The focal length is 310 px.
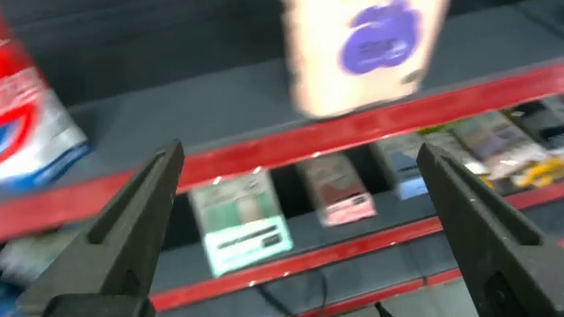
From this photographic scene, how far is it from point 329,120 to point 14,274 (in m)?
0.567

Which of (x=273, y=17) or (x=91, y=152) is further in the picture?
(x=273, y=17)

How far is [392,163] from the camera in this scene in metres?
0.732

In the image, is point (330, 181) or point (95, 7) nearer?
point (95, 7)

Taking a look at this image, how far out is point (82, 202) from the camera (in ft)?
1.082

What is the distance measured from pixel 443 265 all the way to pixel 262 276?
2.187ft

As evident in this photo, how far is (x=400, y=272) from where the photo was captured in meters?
0.982

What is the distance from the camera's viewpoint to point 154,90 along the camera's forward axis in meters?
0.413

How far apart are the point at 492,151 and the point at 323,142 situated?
66.5cm

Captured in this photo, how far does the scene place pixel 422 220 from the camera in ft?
2.365

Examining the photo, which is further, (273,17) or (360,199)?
(360,199)

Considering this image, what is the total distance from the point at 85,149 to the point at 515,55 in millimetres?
527

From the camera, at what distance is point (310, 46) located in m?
0.300

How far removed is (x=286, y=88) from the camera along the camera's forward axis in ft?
1.283

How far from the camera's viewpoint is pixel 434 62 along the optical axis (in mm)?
384

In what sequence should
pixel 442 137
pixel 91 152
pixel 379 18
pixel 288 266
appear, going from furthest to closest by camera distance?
pixel 442 137, pixel 288 266, pixel 91 152, pixel 379 18

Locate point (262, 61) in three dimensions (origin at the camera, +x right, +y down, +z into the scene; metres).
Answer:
(-0.027, -0.135, 0.432)

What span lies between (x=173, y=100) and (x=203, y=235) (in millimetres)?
325

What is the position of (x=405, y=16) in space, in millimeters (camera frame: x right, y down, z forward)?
(116, -135, 294)

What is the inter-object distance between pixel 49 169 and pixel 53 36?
28.2 centimetres

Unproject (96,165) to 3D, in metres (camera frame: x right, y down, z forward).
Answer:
(-0.206, 0.008, 0.336)

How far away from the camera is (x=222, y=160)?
1.126 ft

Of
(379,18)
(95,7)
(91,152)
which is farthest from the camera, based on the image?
(95,7)
